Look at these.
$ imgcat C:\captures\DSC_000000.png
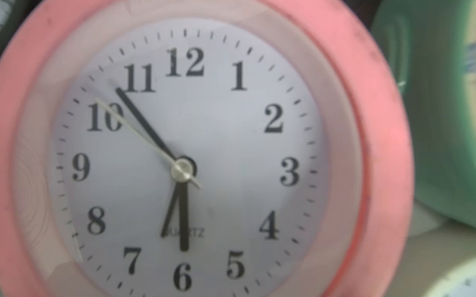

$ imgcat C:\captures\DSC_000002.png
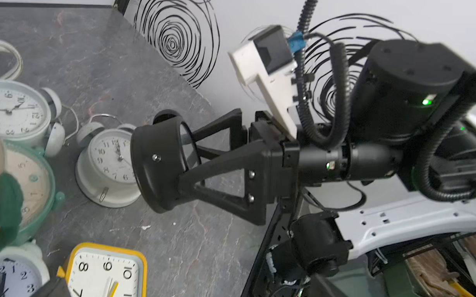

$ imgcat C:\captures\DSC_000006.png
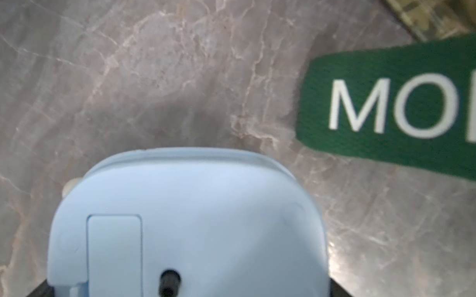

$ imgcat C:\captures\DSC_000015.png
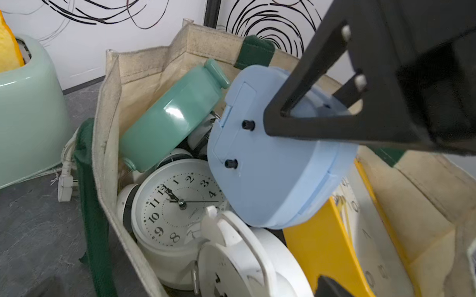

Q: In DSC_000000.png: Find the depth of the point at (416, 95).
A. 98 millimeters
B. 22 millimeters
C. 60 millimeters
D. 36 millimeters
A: A.
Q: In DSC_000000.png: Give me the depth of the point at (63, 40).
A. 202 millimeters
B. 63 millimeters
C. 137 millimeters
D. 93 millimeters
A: B.
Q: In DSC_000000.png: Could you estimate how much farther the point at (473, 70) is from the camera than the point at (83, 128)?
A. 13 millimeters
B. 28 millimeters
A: B.
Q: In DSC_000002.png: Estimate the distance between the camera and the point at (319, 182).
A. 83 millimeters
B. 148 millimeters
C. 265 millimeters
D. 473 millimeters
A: C.
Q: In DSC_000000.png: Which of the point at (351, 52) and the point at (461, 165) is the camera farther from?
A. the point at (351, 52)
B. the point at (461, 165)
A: B.
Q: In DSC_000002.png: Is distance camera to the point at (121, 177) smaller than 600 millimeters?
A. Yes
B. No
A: A.
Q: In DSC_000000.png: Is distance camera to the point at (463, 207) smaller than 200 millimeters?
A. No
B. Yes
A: B.
